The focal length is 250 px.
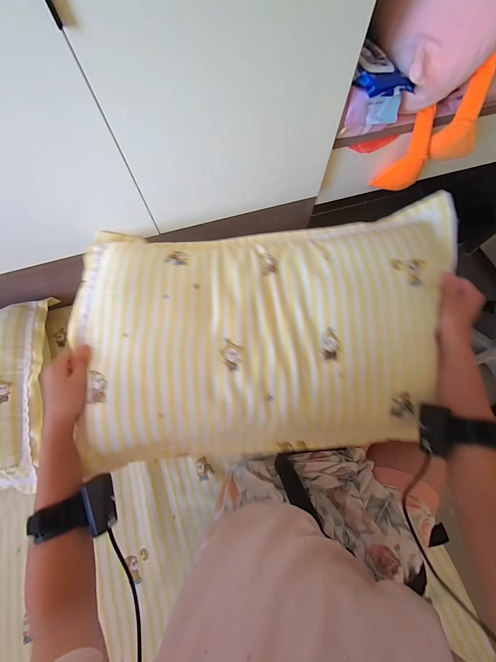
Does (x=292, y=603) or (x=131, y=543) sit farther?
(x=131, y=543)

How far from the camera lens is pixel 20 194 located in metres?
0.525

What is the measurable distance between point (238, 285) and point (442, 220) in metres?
0.393

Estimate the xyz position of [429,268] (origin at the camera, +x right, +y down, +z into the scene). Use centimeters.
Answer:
(30.9, -10.7, 42.4)

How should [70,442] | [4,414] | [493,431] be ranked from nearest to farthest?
[493,431]
[70,442]
[4,414]

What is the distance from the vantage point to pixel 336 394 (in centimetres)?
40.1

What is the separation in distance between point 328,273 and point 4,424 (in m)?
0.659

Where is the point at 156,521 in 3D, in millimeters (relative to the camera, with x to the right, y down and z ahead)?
(-189, 396, 515)

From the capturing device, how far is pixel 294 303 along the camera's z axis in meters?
0.425

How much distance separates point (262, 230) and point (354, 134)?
26.2cm

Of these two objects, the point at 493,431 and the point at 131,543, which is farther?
the point at 131,543

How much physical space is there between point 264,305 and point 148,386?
225 millimetres

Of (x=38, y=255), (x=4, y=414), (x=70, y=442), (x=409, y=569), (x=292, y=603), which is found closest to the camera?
(x=292, y=603)

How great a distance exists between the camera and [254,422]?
0.421 metres

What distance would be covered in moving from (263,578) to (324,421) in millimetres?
232

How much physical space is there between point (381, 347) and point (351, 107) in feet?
1.337

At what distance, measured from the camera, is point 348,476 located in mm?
501

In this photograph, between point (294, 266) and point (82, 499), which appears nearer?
point (82, 499)

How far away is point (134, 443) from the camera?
0.375 m

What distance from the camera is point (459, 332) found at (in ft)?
1.269

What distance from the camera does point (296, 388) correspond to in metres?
0.404

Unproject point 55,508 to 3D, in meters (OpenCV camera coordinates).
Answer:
(-0.244, 0.224, 0.314)

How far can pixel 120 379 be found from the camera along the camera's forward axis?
373 mm
